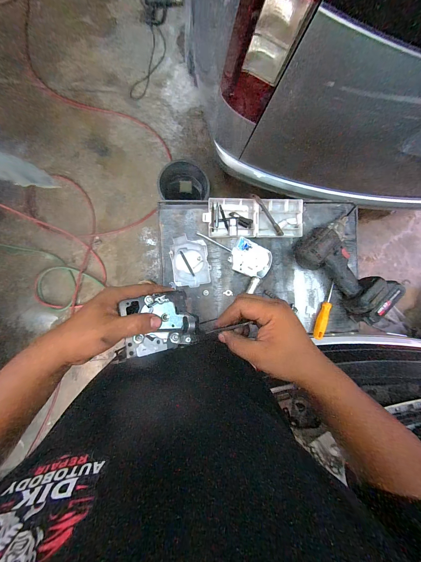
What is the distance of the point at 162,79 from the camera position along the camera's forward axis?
4.518 ft

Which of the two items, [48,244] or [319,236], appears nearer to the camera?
[319,236]

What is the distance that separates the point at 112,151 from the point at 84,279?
29.20 inches

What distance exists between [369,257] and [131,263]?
1471mm

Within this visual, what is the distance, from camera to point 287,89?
0.914 meters

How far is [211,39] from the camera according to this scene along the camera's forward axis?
3.175 feet

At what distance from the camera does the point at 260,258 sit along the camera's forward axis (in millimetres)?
510

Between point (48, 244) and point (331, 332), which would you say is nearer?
point (331, 332)

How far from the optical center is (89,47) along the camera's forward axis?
137.9cm

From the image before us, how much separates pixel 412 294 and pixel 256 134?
1.295 metres

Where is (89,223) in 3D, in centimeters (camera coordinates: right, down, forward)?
(-75.2, -35.8, 143.5)

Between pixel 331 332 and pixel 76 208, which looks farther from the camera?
pixel 76 208

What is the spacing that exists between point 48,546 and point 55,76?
2039 mm

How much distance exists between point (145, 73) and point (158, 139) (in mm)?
426

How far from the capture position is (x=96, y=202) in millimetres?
1311

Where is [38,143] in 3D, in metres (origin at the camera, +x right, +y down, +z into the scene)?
(-0.997, -0.798, 1.336)

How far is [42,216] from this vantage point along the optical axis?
132.7 cm

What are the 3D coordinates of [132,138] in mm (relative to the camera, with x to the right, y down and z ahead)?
(-444, -808, 1315)

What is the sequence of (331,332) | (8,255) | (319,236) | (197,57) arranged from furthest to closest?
(8,255) → (197,57) → (331,332) → (319,236)

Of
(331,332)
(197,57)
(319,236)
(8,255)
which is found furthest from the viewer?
(8,255)

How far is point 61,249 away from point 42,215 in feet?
0.750

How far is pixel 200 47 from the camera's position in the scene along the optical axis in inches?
39.13

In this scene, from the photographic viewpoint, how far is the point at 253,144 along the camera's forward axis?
1.076 m
